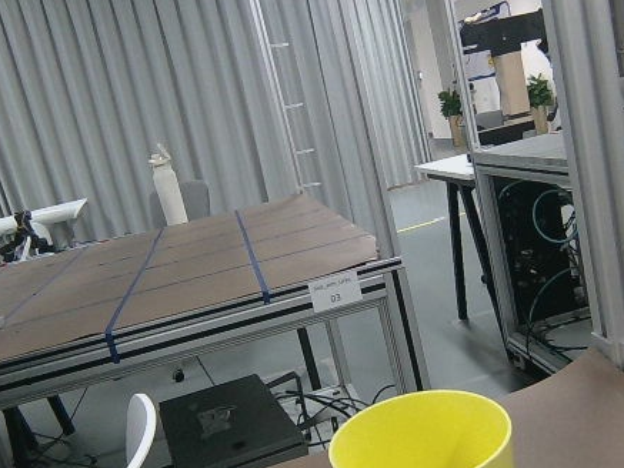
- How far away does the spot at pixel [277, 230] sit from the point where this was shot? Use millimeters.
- Roughly 1643 millimeters.
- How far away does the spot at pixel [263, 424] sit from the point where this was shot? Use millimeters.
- Roughly 1672 millimeters.
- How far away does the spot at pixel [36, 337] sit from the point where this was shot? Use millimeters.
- Roughly 1103 millimeters.
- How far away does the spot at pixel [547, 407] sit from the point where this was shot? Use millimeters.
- Roughly 438 millimeters.
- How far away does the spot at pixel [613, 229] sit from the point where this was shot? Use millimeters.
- Roughly 432 millimeters.
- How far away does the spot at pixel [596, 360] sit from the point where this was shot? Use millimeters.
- Roughly 471 millimeters.
